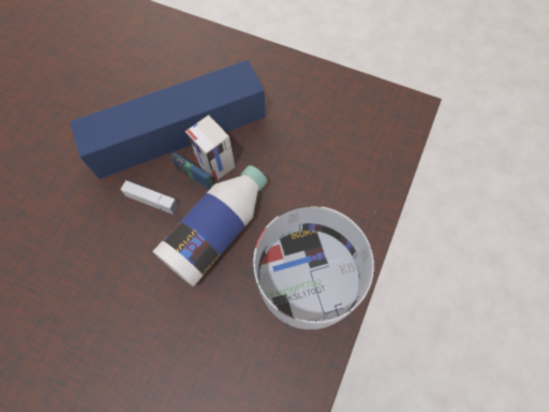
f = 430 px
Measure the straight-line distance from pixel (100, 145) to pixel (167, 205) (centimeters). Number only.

10

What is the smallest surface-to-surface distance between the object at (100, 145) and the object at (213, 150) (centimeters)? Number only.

2

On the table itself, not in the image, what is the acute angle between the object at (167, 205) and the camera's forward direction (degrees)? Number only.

67

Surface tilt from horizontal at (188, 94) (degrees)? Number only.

0

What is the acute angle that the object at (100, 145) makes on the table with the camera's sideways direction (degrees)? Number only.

23

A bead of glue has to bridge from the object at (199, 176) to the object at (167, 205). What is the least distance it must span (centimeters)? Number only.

4

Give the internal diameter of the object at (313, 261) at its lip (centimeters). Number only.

12

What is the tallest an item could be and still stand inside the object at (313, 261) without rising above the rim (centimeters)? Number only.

7

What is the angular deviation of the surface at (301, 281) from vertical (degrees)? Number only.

90

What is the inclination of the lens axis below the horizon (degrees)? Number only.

68

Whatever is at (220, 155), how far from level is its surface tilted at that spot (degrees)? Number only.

90

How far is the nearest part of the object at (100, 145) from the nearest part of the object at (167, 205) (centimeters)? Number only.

3

